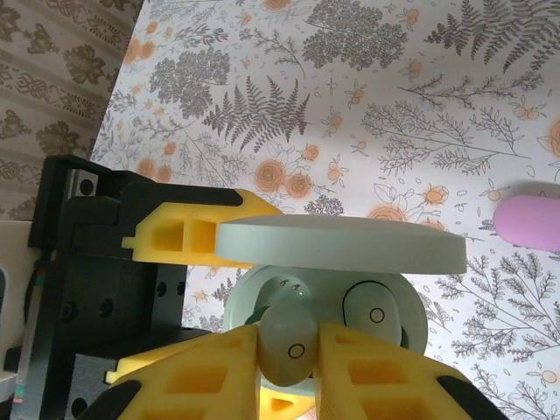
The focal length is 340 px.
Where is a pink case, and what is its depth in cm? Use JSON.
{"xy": [528, 223], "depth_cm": 26.3}
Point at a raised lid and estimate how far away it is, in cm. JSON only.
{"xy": [341, 244], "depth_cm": 6.4}
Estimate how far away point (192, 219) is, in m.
0.107
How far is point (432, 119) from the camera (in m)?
0.332
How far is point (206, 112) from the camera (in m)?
0.470
